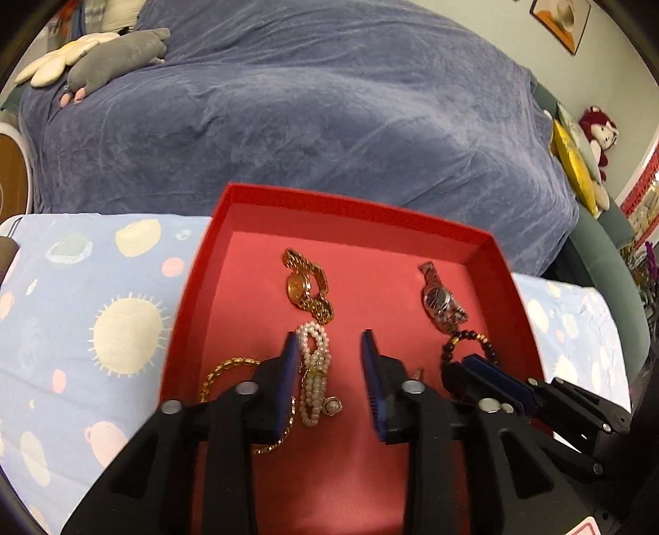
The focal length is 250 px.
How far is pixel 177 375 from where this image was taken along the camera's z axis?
10.1 centimetres

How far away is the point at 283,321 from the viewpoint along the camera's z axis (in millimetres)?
169

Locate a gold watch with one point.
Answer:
(307, 288)

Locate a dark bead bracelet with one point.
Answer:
(451, 343)

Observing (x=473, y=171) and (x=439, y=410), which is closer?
(x=439, y=410)

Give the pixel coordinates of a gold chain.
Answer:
(222, 375)

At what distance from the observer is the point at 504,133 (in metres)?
0.72

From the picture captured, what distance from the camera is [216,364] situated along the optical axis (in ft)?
0.46

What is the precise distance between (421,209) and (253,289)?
0.59 m

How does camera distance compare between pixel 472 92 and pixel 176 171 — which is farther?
pixel 472 92

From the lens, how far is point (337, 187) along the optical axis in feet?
1.96

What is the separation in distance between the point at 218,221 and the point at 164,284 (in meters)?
0.07

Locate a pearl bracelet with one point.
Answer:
(314, 362)

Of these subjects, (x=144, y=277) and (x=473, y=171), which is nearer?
(x=144, y=277)

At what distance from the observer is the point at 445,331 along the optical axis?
19.1 cm

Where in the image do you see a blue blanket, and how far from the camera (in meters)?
[329,103], 0.488 meters

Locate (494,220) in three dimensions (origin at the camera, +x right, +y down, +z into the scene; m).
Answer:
(0.514, -0.178, 0.674)

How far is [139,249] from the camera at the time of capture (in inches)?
6.68

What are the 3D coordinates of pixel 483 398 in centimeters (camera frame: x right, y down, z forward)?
(7.5, 6.0, 9.9)

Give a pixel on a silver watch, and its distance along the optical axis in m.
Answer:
(440, 300), 0.191 m

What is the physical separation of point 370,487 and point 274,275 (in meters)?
0.16

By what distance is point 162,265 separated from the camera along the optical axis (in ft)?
0.56

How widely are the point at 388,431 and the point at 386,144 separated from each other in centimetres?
60.4
